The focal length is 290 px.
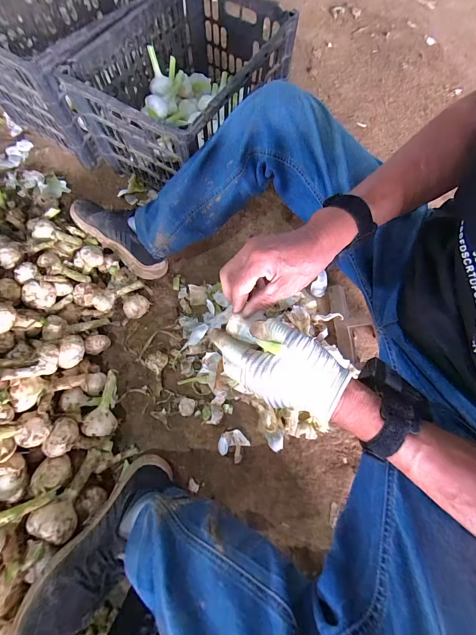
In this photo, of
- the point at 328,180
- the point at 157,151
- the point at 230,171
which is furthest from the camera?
the point at 157,151

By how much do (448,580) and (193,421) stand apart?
0.438 m

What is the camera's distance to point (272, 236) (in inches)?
12.33

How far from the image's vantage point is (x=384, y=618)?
0.253 meters

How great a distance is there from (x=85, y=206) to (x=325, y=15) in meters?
1.178

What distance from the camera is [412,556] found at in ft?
0.883

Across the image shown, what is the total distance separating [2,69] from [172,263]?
564 millimetres

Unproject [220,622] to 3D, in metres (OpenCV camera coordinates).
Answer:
(-0.016, 0.296, 0.325)

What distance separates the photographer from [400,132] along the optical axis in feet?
2.639

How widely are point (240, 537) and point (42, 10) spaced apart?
129.0 cm

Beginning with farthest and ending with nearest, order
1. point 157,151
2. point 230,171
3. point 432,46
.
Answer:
point 432,46
point 157,151
point 230,171

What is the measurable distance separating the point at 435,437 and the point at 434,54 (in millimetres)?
1317

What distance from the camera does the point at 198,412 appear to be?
611mm

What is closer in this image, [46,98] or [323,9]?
[46,98]

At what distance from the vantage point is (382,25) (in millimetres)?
926

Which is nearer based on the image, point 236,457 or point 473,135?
point 473,135

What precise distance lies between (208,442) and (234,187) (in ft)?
1.627

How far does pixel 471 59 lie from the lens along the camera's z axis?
87.9cm

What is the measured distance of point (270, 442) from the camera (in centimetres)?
60.1

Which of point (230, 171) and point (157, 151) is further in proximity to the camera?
point (157, 151)

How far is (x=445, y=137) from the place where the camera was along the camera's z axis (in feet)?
0.891

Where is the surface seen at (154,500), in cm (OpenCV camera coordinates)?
(-12.1, 26.3, 46.2)

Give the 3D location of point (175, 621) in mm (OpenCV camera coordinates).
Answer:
(-63, 308, 341)
